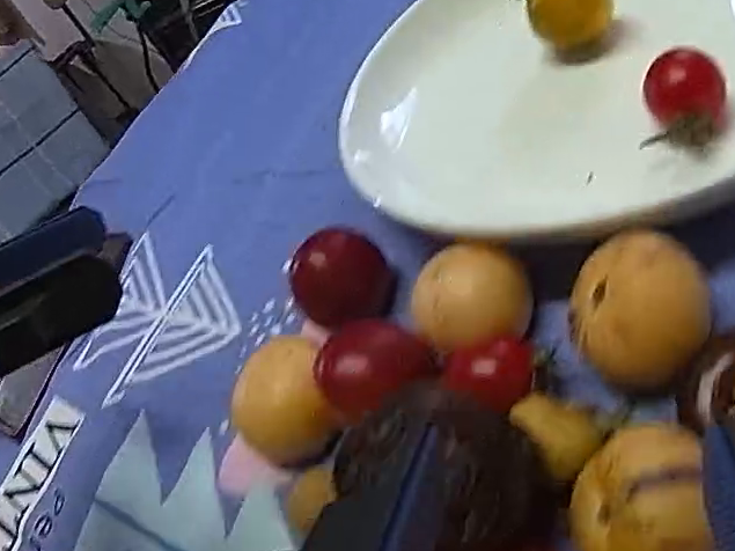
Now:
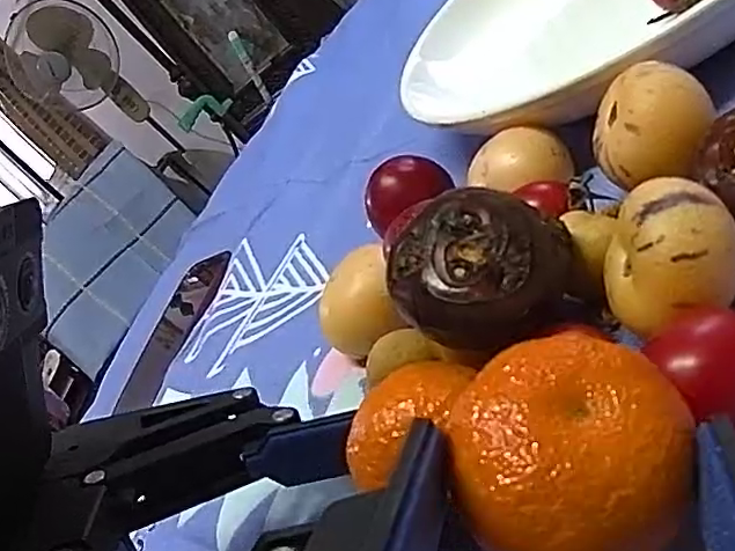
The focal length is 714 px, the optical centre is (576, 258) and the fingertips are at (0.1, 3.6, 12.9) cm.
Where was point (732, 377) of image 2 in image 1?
out of view
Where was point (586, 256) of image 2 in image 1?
[551, 464]
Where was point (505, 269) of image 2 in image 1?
[469, 509]
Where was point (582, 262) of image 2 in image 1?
[547, 472]
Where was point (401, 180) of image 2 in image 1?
[332, 261]
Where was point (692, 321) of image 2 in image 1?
out of view
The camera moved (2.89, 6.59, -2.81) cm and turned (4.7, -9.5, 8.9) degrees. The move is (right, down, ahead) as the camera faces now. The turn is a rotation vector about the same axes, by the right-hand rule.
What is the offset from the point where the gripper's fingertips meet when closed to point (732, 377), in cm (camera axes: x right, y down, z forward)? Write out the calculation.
Same point in image 1: out of view, so can't triangulate
Estimated depth ≈ 14.0 cm
Right of the camera = (x - centre x) * depth / focal length = (732 - 576) * 14.0 / 714 = 3.1 cm
Down from the camera = (y - centre y) * depth / focal length = (377 - 258) * 14.0 / 714 = 2.3 cm
From the fingertips = (right, down, depth) - fingertips = (3.1, 2.3, 14.0) - (0.1, 3.6, 12.9) = (3.0, -1.3, 1.1) cm
Between the fingers? maybe
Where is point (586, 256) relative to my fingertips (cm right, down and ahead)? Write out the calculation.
Same point in image 1: (551, 464)
Lens distortion: small
Corrected for the turn = (551, 464) rotated by (-4.7, 9.5, -8.9) degrees = (709, 524)
Parallax in y = 524 - 256 = 268 px
Pixels from centre = 524 - 258 = 266 px
Depth = (focal length * move down - pixels from centre * move ahead) / parallax = (714 * 6.59 - 266 * (-2.81)) / 268 = (4705.26 - (-747.46)) / 268 = 5452.72 / 268 = 20.3 cm
Right of the camera = (x - centre x) * depth / focal length = (586 - 576) * 20.3 / 714 = 0.3 cm
Down from the camera = (y - centre y) * depth / focal length = (256 - 258) * 20.3 / 714 = -0.1 cm
From the fingertips = (right, down, depth) - fingertips = (0.3, -0.1, 20.3) - (0.1, 3.6, 12.9) = (0.2, -3.7, 7.4) cm
Between the fingers? no
